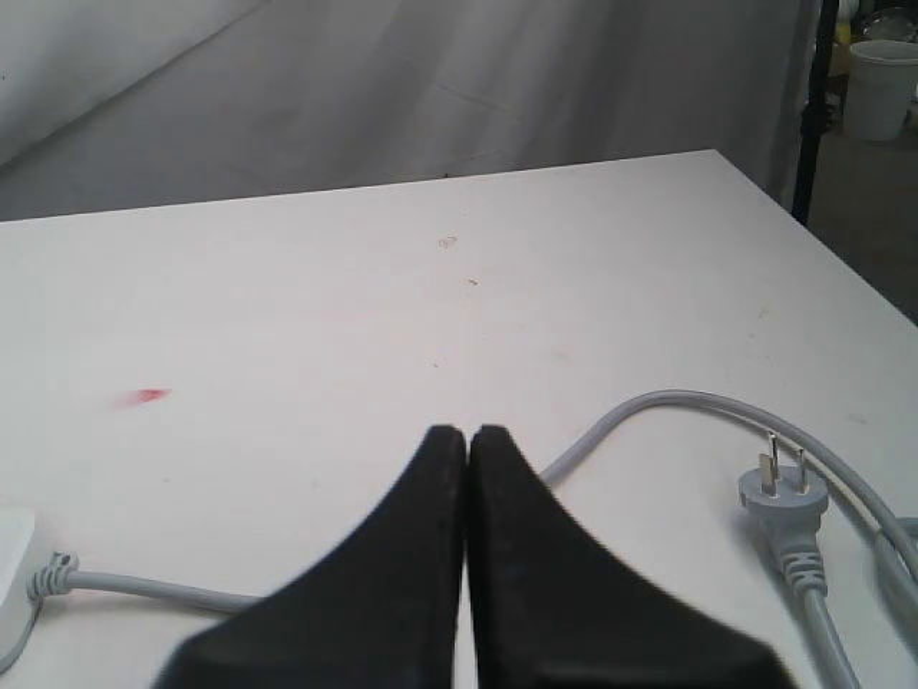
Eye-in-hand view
left or right from the fingertips to the grey plug @ (782, 495): right
jaw tips to the grey plug @ (782, 495) forward along the gripper's pointing direction (centimeters): 15.0
